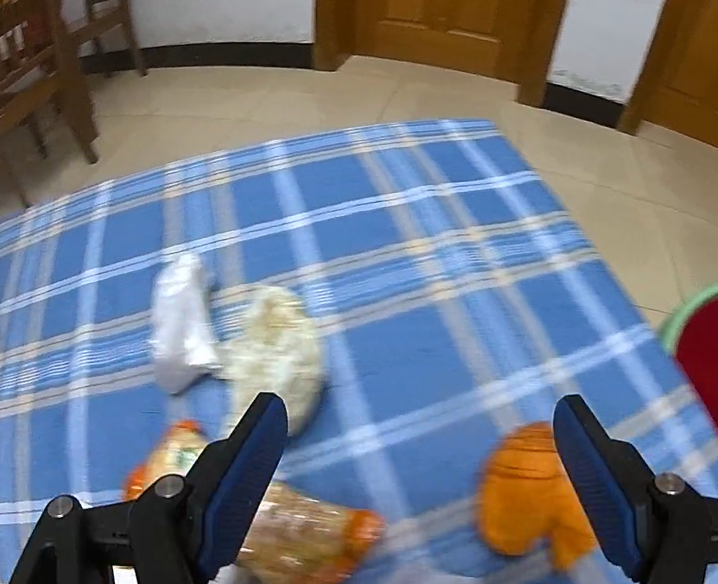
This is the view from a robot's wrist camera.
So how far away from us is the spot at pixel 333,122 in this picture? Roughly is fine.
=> 55 inches
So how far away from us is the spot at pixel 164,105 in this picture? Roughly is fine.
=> 62 inches
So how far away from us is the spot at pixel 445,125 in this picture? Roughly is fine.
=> 14 inches
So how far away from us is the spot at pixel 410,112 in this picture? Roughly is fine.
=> 57 inches
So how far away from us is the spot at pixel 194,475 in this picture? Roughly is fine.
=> 3 inches
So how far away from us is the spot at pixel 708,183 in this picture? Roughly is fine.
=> 50 inches
